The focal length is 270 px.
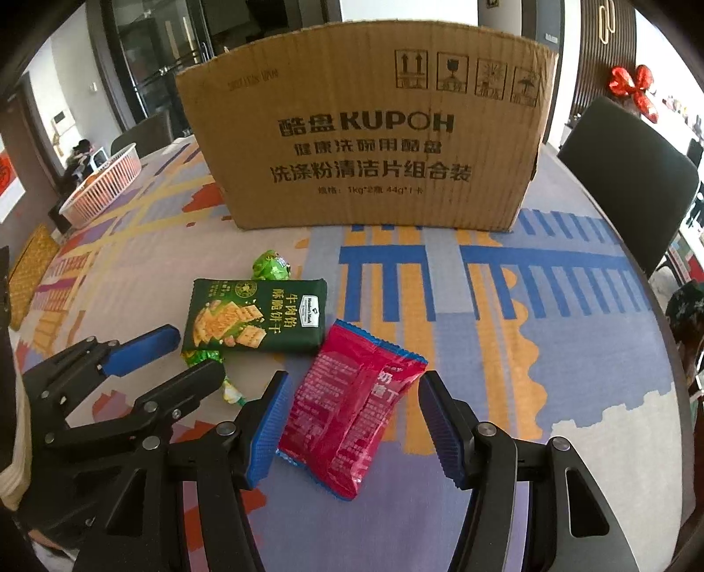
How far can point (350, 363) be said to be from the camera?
0.13 metres

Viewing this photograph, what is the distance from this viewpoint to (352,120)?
12.9cm

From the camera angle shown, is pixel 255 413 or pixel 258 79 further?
pixel 258 79

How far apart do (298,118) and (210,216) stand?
0.17 meters

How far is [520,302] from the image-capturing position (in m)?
0.15

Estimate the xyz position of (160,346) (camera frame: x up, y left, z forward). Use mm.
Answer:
(-27, 122, 137)

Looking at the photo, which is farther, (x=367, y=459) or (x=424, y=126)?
(x=424, y=126)

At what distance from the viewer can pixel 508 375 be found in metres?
0.13

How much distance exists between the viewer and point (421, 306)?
16.0 centimetres

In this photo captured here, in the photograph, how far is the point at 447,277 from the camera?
0.17 m

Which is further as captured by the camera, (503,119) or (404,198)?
(404,198)

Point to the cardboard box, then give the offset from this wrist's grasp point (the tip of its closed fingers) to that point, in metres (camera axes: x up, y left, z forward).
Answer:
[374,131], offset (0.135, -0.010, 0.005)

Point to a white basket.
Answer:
[103, 185]

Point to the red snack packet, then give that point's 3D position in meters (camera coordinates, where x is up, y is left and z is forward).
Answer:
(352,409), at (-0.047, 0.002, 0.115)

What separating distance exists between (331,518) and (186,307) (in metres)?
0.17

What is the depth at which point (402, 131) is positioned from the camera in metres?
0.13

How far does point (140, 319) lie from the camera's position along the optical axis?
18.0 cm

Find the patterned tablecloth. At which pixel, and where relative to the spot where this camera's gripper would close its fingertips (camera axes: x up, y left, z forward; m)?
(572,352), offset (0.005, -0.136, 0.000)

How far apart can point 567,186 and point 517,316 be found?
0.22m

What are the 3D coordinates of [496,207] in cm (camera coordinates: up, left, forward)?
(6.8, -10.0, 16.6)

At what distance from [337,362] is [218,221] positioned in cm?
20.0
